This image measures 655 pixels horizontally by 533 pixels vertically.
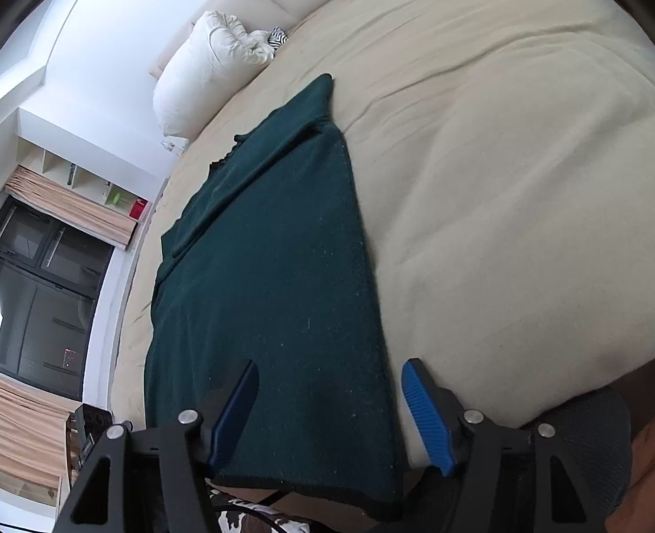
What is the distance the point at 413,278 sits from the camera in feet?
0.414

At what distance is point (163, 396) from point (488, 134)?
16.44 inches

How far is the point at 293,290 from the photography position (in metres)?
0.175

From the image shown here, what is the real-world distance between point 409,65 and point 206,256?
0.323 meters

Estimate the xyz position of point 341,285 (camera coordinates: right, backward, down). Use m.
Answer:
(0.008, -0.149, 0.010)

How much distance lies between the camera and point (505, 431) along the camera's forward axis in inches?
2.32

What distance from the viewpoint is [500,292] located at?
0.094 meters

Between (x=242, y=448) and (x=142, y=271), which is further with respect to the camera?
(x=142, y=271)

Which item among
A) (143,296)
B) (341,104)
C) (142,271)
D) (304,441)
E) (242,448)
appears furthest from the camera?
(142,271)

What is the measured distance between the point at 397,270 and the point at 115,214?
2.698 m

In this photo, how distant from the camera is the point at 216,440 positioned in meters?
0.061

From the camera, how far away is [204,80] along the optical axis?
0.916 m

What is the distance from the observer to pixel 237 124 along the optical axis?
2.012 feet

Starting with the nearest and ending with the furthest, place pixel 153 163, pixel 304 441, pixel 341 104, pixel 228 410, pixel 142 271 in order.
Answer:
1. pixel 228 410
2. pixel 304 441
3. pixel 341 104
4. pixel 142 271
5. pixel 153 163

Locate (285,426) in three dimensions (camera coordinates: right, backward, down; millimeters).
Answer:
(-24, -131, 88)

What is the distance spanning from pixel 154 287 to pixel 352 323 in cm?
53.2

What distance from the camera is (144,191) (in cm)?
185.4

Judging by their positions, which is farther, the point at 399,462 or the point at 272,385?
the point at 272,385

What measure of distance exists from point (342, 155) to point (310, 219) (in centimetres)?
5.9

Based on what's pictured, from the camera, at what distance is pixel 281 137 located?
0.302 meters

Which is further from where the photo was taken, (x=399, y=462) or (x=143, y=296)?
(x=143, y=296)

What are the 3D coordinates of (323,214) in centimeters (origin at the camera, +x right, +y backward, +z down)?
(-0.3, -18.7, -3.6)

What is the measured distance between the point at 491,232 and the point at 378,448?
0.350 feet
